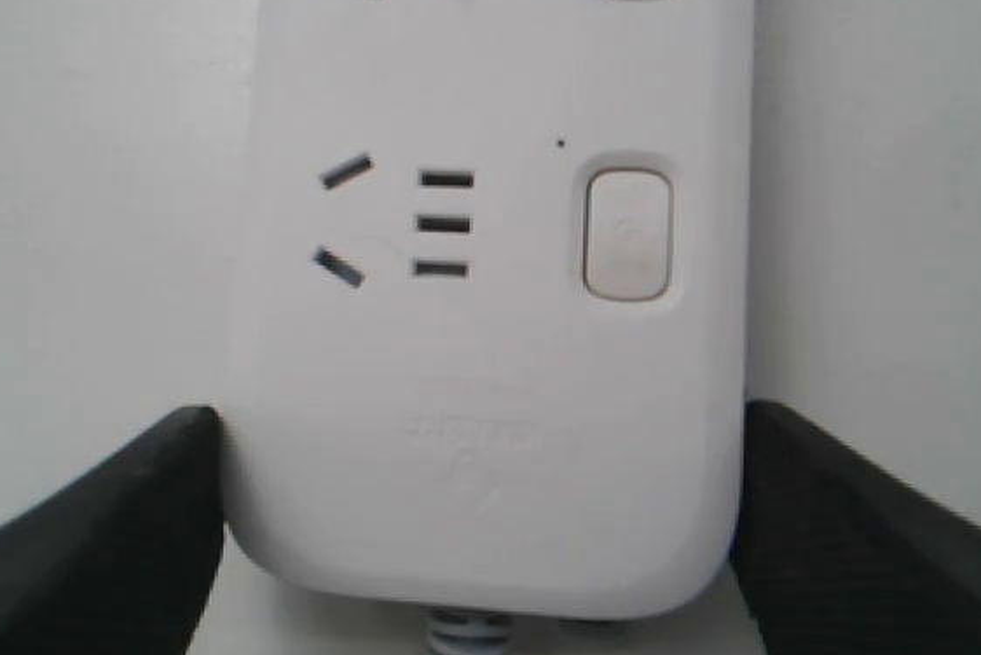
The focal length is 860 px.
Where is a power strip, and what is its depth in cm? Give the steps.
Location: (484, 402)
Edge pixels: (246, 242), (745, 257)
Span in pixels = √((745 - 246)² + (257 - 242)²) = 499 px
Actual span ≈ 6.8 cm
Depth = focal length × actual span / span in pixels = 860 × 6.8 / 499 = 11.7 cm
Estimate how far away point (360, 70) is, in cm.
12.1
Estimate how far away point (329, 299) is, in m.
0.116
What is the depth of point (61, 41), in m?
0.155
